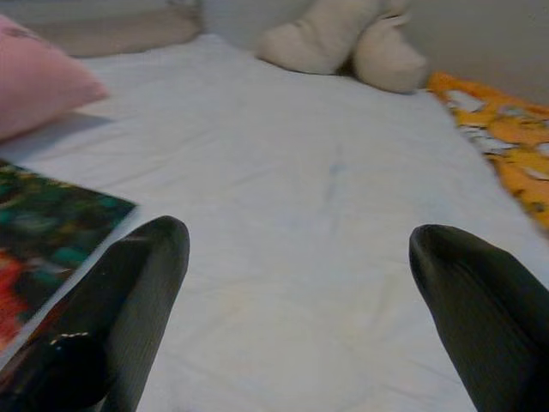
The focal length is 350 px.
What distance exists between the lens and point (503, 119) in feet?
2.94

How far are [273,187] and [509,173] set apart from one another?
439 mm

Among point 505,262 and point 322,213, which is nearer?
point 505,262

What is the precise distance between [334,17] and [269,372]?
0.97 meters

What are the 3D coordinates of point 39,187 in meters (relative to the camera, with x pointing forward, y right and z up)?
(0.312, -0.211, 0.015)

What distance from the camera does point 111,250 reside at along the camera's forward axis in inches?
2.91

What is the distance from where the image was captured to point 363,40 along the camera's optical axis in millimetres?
969

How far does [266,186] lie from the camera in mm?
412

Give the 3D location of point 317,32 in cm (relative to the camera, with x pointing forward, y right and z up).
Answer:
(96.7, 12.0, 47.9)

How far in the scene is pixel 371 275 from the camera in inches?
12.27

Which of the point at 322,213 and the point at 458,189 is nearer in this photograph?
the point at 322,213

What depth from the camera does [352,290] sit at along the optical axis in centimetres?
29.3

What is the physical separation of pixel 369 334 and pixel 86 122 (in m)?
0.42

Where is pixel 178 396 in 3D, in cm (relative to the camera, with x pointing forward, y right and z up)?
(19.5, -5.4, -10.8)

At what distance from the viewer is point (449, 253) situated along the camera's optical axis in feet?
0.27

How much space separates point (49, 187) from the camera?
31.5 cm

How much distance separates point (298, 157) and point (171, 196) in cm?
20.9

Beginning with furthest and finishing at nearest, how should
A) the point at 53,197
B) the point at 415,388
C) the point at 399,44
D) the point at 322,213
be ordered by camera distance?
the point at 399,44, the point at 322,213, the point at 53,197, the point at 415,388

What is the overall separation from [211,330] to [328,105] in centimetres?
62.6

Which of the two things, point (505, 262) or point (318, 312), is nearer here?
point (505, 262)

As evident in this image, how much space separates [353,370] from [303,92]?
66.7 centimetres

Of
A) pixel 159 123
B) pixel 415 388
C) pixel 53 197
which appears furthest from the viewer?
pixel 159 123

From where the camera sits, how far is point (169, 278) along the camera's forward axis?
0.284ft
